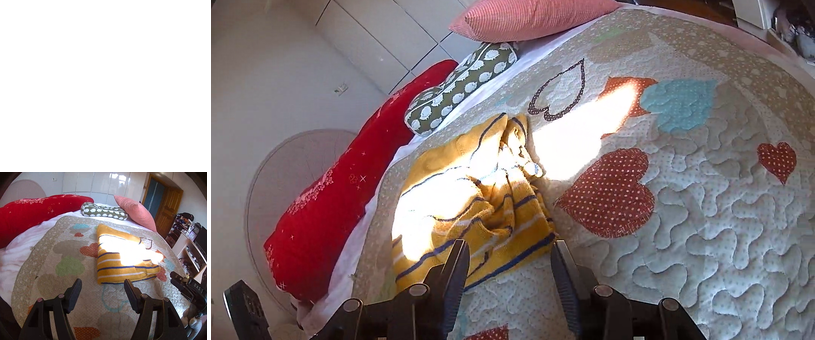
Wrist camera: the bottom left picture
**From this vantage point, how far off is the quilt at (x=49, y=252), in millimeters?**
about 259 mm

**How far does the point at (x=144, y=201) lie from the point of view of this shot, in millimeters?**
about 1960 mm

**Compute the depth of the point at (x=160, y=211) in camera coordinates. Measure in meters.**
about 1.993 m

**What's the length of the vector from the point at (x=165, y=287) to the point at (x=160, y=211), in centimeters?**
about 322.7 cm

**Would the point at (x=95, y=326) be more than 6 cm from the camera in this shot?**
yes

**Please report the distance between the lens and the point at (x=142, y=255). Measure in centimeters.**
about 24.2 cm

